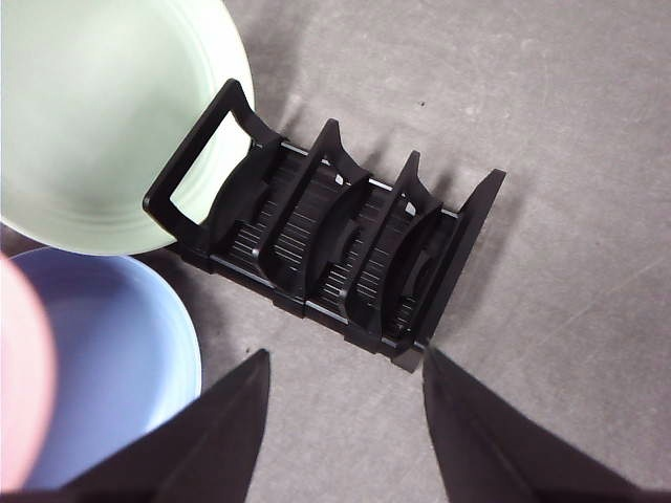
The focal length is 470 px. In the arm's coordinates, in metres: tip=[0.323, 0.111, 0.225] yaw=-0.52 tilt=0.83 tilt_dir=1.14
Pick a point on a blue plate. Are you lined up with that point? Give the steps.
Blue plate: pixel (127, 345)
Going straight down, the gripper lands at: (370, 435)
Error right in the picture ≈ -0.163 m
Error up in the picture ≈ 0.055 m
Picture right, in the arm's axes = (cos(yaw), sin(yaw)) = (cos(-0.52), sin(-0.52)) = (0.868, -0.497)
Picture up, in the arm's axes = (-sin(yaw), cos(yaw)) = (0.497, 0.868)
Move = error right × picture right + error up × picture up = -0.163 × (0.868, -0.497) + 0.055 × (0.497, 0.868) = (-0.114, 0.129) m
New position = tip + move = (0.323, 0.111) + (-0.114, 0.129) = (0.209, 0.240) m
Distance to move = √((-0.114)² + 0.129²) = 0.172 m
Lined up (within 0.02 m)? 0.172 ≥ 0.02, so no
